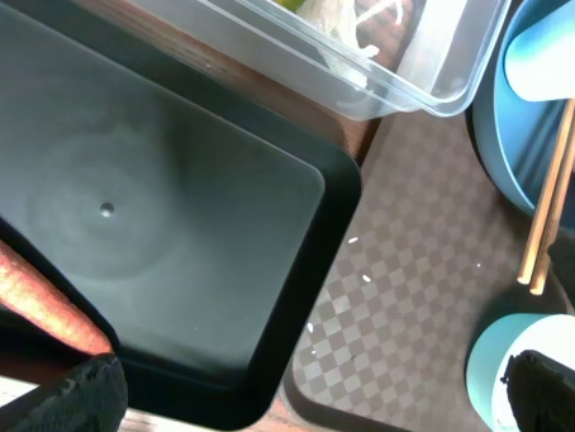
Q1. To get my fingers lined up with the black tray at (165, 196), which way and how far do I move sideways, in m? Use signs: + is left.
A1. +0.093

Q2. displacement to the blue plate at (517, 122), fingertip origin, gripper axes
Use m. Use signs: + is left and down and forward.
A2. -0.173, -0.001, +0.282

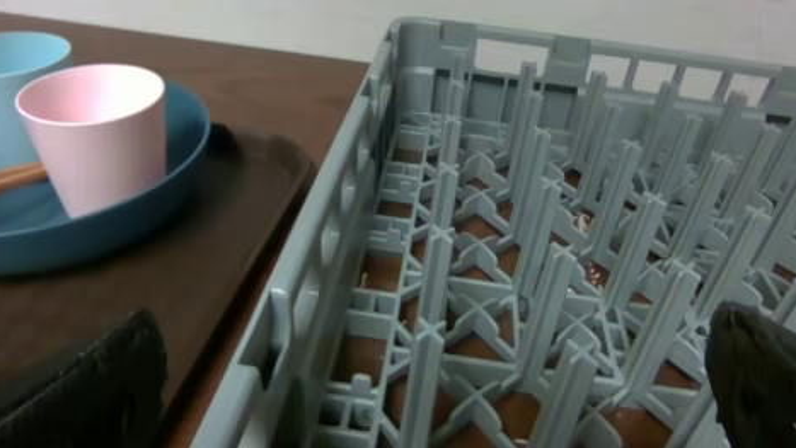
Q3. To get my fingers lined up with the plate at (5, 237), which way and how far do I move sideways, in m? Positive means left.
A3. +0.204

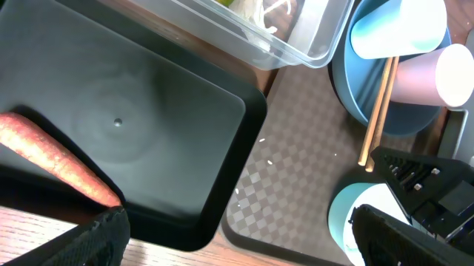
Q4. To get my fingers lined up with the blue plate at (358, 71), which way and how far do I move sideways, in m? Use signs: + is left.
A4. -0.173

